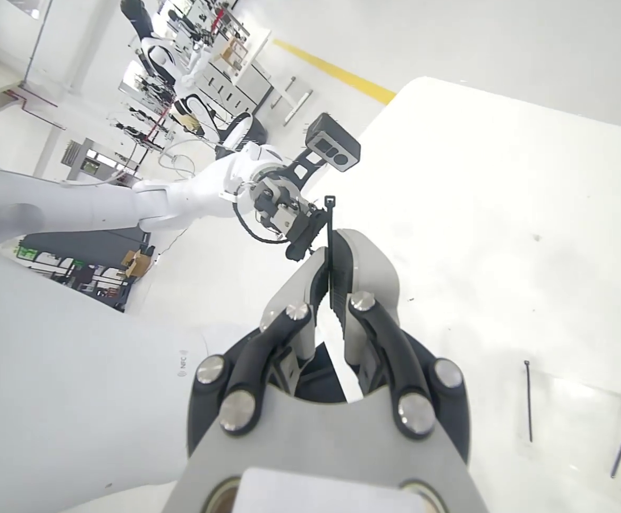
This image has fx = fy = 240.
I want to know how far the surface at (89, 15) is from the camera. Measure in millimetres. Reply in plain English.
From where the picture was taken, the surface at (89, 15) is about 4897 mm away.
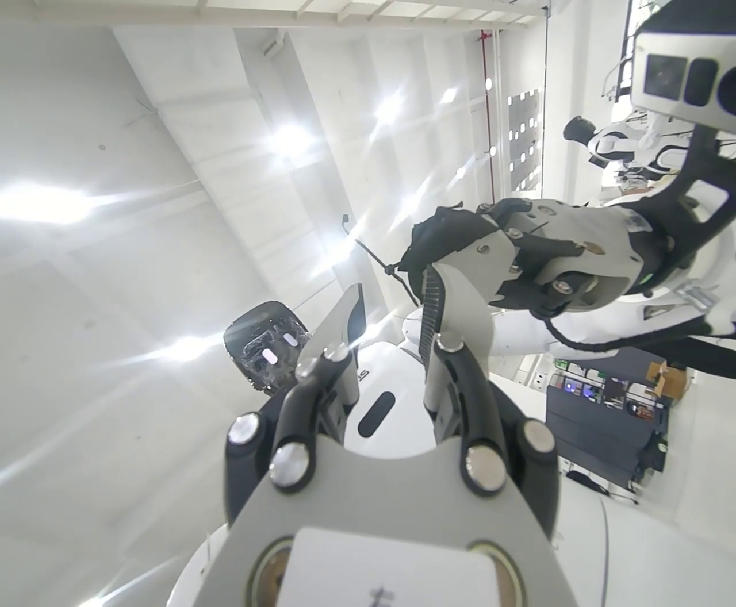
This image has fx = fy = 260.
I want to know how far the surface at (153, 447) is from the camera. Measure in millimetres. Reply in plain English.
From where the picture was taken, the surface at (153, 447) is about 3314 mm away.
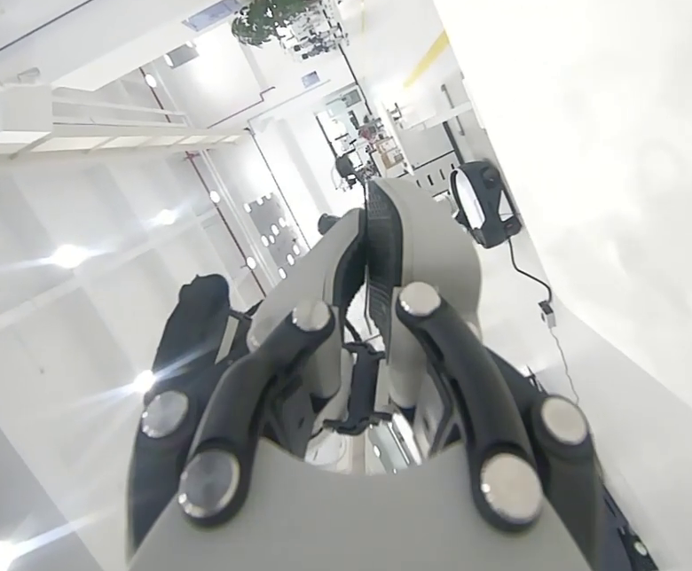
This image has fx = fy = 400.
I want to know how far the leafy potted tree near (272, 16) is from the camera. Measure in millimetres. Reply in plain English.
From where the picture was taken, the leafy potted tree near (272, 16) is about 4765 mm away.
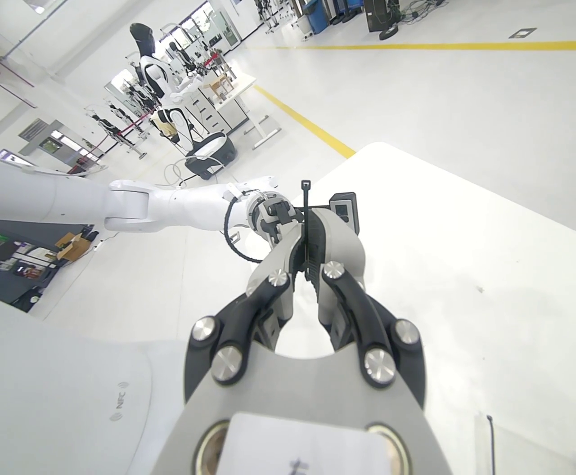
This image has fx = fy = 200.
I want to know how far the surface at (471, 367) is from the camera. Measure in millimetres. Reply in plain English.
From where the picture was taken, the surface at (471, 367) is about 309 mm away.
